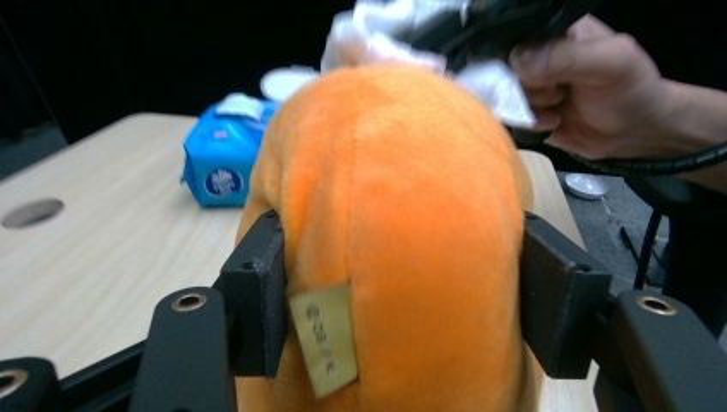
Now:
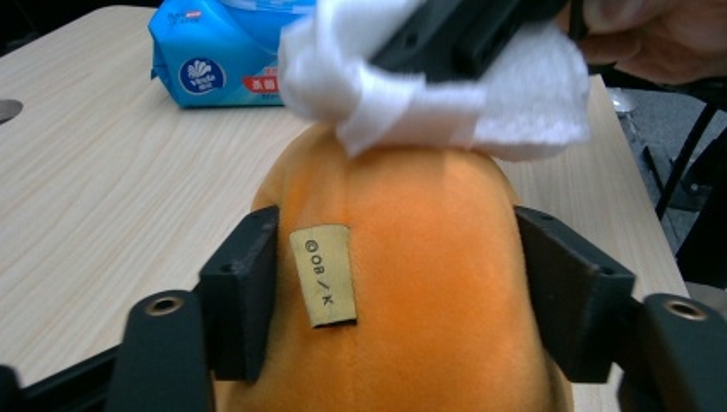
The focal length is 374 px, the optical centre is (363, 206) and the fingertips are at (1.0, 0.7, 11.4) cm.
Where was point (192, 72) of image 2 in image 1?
[215, 179]
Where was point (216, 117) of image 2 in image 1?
[232, 214]
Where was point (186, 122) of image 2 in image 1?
[206, 220]
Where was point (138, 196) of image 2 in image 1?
[165, 286]
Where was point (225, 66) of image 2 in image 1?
[244, 175]
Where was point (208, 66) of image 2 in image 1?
[229, 174]
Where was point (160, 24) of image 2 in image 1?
[193, 142]
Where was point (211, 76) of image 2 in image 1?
[231, 183]
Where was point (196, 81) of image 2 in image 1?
[218, 186]
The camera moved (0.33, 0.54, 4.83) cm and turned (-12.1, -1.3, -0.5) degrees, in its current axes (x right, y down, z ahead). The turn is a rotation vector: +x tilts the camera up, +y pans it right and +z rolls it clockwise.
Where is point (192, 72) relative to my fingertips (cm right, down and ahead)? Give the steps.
In image 1: (215, 179)
Lens distortion: small
With the camera's turn undone = (215, 179) rotated by (12.1, 1.3, 0.5) degrees = (220, 96)
Shift in x = 220 − 192 = 28 px
Pixels from centre = 220 − 363 = -143 px
Depth = (focal length × move right − pixels from centre × move ahead) / shift = (374 × 0.33 − (-143) × 4.83) / 28 = (123.42 − (-690.69)) / 28 = 814.11 / 28 = 29.1 cm
Right of the camera = (x − centre x) × depth / focal length = (192 − 363) × 29.1 / 374 = -13.3 cm
Down from the camera = (y − centre y) × depth / focal length = (72 − 206) × 29.1 / 374 = -10.4 cm
From the fingertips = (right, down, depth) − fingertips = (-13.3, -10.4, 29.1) − (1.0, 0.7, 11.4) = (-14.3, -11.1, 17.7) cm
Between the fingers? no
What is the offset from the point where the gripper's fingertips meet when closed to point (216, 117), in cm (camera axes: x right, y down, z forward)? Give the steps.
In image 1: (232, 214)
Lens distortion: small
With the camera's turn undone = (232, 214) rotated by (12.1, 1.3, 0.5) degrees = (239, 133)
Shift in x = 239 − 216 = 23 px
Pixels from centre = 239 − 363 = -124 px
Depth = (focal length × move right − pixels from centre × move ahead) / shift = (374 × 0.33 − (-124) × 4.83) / 23 = (123.42 − (-598.92)) / 23 = 722.34 / 23 = 31.4 cm
Right of the camera = (x − centre x) × depth / focal length = (216 − 363) × 31.4 / 374 = -12.3 cm
Down from the camera = (y − centre y) × depth / focal length = (117 − 206) × 31.4 / 374 = -7.5 cm
From the fingertips = (right, down, depth) − fingertips = (-12.3, -7.5, 31.4) − (1.0, 0.7, 11.4) = (-13.3, -8.2, 20.0) cm
Between the fingers? no
